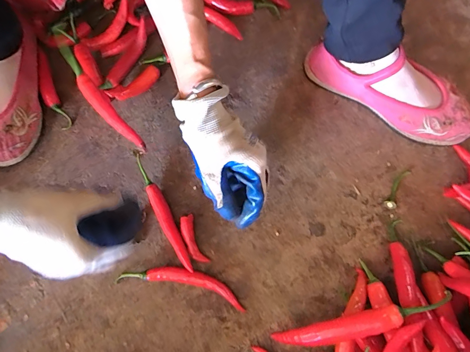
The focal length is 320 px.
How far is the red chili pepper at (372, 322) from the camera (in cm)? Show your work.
Edge pixels: (272, 338), (451, 298)
Real span ≈ 19.0 cm
Apparent span = √((451 - 272)² + (338 - 298)²) = 183 px
Depth = focal length · real span / apparent span = 320 · 19.0 / 183 = 33.2 cm
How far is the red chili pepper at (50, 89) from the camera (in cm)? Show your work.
Edge pixels: (38, 48), (70, 127)
Real span ≈ 11.9 cm
Apparent span = √((70 - 38)² + (127 - 48)²) = 85 px
Depth = focal length · real span / apparent span = 320 · 11.9 / 85 = 44.8 cm
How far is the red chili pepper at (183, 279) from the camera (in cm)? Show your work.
Edge pixels: (116, 279), (244, 309)
Real span ≈ 15.8 cm
Apparent span = √((244 - 116)² + (309 - 279)²) = 131 px
Depth = focal length · real span / apparent span = 320 · 15.8 / 131 = 38.6 cm
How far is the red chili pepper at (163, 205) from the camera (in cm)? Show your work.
Edge pixels: (134, 150), (189, 271)
Real span ≈ 16.9 cm
Apparent span = √((189 - 134)² + (271 - 150)²) = 133 px
Depth = focal length · real span / apparent span = 320 · 16.9 / 133 = 40.7 cm
